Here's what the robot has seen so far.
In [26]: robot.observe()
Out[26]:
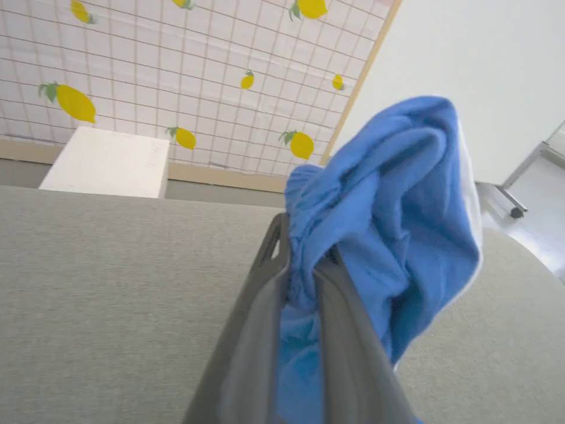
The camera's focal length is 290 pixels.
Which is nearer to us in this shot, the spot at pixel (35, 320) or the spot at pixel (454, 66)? The spot at pixel (35, 320).
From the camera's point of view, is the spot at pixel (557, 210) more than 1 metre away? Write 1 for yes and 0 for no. 1
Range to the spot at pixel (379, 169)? Approx. 0.100 metres.
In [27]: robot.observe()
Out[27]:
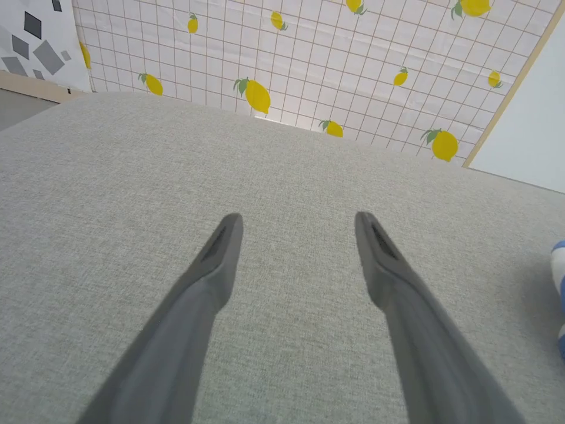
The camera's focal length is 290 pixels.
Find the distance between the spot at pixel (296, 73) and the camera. Approx. 0.794 metres.
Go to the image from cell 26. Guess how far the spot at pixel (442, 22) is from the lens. Approx. 0.831 metres.
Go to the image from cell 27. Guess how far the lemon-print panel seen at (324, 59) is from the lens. Approx. 0.757 metres.
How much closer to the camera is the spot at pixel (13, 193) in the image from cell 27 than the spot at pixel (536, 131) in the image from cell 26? 1.037 metres.
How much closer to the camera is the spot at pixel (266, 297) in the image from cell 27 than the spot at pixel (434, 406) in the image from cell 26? 0.079 metres.
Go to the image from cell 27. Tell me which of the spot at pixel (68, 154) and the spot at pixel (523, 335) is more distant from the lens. The spot at pixel (68, 154).
